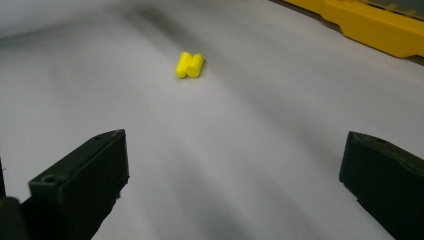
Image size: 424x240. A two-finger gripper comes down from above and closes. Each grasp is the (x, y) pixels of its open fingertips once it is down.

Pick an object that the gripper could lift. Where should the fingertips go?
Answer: [[166, 76], [216, 61]]

